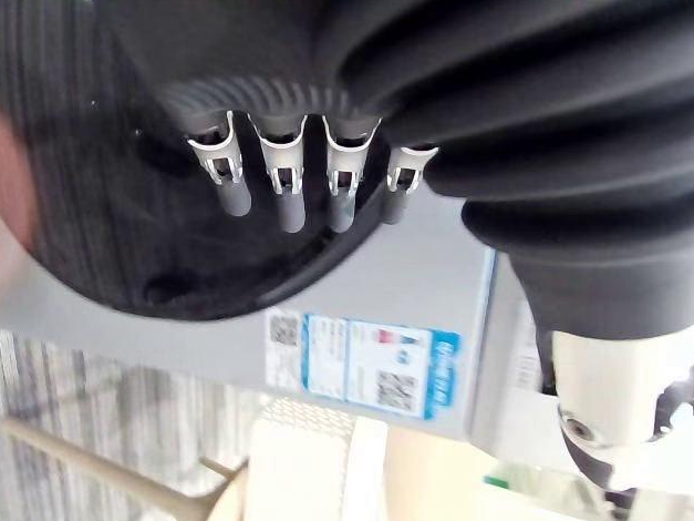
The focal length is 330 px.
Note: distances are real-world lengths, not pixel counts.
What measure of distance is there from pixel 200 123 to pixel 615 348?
14.5 cm

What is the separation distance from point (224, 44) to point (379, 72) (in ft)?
0.09

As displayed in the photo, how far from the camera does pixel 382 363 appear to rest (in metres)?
0.25

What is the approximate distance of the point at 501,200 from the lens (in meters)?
0.07

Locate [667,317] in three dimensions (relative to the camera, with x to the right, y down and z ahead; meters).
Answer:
(0.086, 0.015, 0.086)

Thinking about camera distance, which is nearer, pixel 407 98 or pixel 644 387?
pixel 407 98

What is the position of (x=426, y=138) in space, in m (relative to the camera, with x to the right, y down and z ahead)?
(0.016, -0.024, 0.066)

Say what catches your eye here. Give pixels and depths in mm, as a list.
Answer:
- blue-and-white sticker (375, 366): 253 mm

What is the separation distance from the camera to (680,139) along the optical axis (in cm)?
4.4

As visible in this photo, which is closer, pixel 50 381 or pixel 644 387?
pixel 644 387

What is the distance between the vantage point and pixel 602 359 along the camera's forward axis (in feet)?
0.36

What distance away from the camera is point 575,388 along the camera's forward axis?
12.4 cm

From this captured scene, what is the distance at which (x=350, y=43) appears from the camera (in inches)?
2.24

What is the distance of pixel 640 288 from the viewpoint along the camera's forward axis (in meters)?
0.08

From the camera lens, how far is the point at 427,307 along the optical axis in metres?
0.23

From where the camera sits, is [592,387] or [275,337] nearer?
[592,387]

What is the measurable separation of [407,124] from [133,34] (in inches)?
2.07

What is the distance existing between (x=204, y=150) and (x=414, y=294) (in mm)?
162
